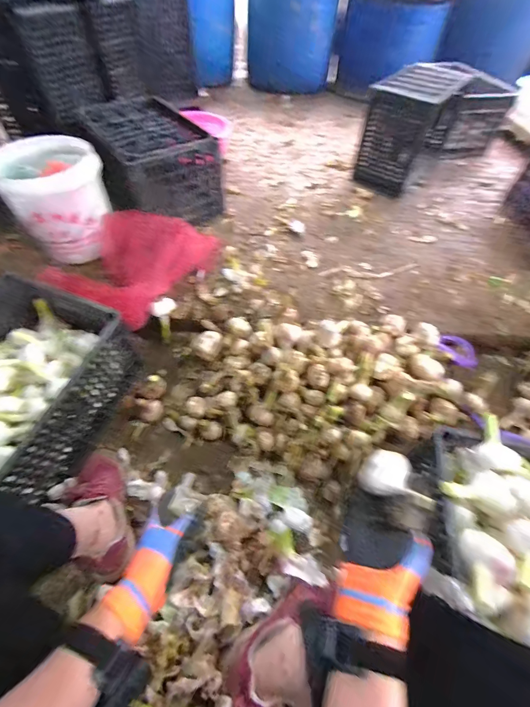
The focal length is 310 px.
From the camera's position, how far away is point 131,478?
27.94 inches

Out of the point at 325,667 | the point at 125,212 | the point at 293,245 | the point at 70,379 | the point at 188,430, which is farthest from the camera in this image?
the point at 293,245

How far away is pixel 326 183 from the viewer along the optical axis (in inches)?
49.91

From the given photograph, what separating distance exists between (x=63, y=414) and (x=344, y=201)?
3.634 feet

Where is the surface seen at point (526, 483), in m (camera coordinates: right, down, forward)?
(0.447, 0.222, 0.530)

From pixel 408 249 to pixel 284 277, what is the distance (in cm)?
44.4

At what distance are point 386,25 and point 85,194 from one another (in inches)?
84.68

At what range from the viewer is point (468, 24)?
5.838 ft

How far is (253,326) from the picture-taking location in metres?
0.854

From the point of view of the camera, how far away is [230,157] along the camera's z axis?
4.317 feet

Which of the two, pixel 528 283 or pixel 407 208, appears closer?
pixel 528 283

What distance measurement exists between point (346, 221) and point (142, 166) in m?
0.664

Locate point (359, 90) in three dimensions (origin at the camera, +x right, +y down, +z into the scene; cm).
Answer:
(61.9, -171.8, 203.0)

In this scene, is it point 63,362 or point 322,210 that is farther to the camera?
point 322,210

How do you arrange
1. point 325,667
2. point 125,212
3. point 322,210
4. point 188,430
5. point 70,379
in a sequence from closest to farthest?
point 325,667
point 70,379
point 188,430
point 125,212
point 322,210

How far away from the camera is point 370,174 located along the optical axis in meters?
1.252

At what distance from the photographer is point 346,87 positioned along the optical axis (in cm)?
201.6

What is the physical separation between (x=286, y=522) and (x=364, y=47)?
2.583 meters

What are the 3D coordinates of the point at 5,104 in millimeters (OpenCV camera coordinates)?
(-865, -830, 1034)

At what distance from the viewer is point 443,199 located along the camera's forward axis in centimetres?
121.0

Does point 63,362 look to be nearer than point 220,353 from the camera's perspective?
Yes

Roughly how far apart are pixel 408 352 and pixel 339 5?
83.83 inches

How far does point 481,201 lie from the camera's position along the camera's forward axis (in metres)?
1.265
